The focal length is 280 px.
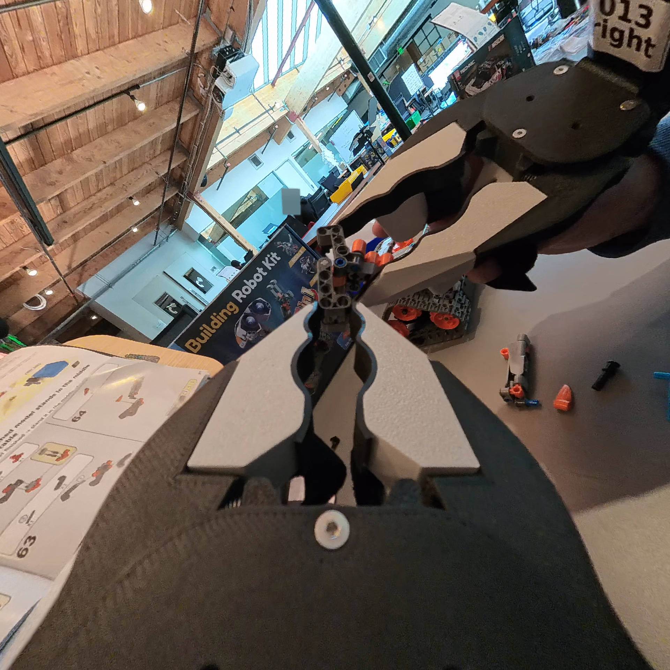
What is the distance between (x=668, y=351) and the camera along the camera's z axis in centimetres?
19.3

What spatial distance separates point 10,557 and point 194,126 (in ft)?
21.145

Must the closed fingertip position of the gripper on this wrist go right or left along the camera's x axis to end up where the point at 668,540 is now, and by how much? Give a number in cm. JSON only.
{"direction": "right", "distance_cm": 16.8}

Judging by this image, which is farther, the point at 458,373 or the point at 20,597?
the point at 458,373

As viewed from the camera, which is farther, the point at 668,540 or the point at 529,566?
the point at 668,540

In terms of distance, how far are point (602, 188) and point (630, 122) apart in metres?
0.032

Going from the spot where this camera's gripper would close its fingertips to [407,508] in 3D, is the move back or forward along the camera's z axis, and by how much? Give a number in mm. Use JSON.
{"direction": "back", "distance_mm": 100}

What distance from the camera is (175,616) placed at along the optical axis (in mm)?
40

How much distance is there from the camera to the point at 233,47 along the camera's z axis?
3.676 m

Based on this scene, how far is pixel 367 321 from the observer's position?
0.115 metres

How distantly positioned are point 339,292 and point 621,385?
8.42 inches

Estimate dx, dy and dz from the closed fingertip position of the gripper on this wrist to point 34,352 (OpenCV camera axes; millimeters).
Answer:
(-364, 37, 189)

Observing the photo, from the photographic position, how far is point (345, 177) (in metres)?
3.752

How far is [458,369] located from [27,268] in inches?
262.30

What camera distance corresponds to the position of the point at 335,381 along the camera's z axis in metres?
0.476

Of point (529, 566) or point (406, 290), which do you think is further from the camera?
point (406, 290)

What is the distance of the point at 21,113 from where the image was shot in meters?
2.540

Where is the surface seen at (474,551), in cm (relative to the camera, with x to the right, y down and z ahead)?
(2.3, 3.6, 4.7)

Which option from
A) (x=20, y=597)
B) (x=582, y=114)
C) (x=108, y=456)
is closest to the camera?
(x=582, y=114)

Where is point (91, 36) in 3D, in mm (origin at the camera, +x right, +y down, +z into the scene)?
(-2419, -2971, 2798)

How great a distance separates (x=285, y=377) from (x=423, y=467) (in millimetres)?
46

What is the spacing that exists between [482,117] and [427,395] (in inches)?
6.51

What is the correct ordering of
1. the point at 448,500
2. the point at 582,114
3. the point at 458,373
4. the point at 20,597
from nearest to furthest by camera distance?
the point at 448,500 → the point at 582,114 → the point at 20,597 → the point at 458,373

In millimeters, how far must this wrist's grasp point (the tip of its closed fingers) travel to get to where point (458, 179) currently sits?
104

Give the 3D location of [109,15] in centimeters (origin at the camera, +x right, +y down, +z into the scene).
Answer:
(-223.0, -316.0, 278.3)

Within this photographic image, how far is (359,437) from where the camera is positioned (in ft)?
0.241

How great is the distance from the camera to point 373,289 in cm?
15.0
